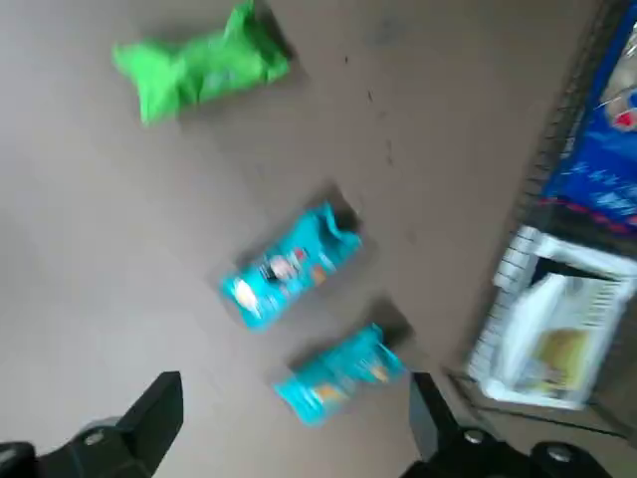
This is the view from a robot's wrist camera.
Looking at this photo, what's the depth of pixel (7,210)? 344 mm.
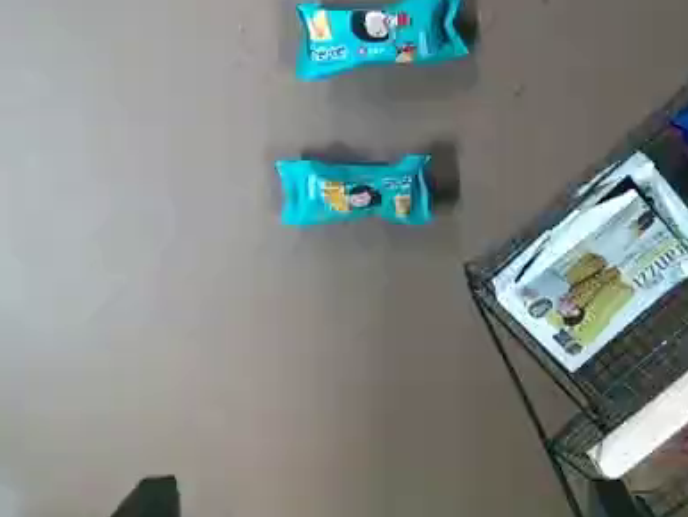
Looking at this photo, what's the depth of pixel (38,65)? 575 mm.
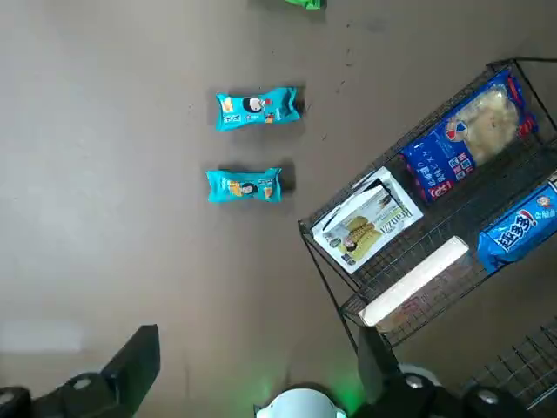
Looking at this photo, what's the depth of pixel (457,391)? 696 mm.
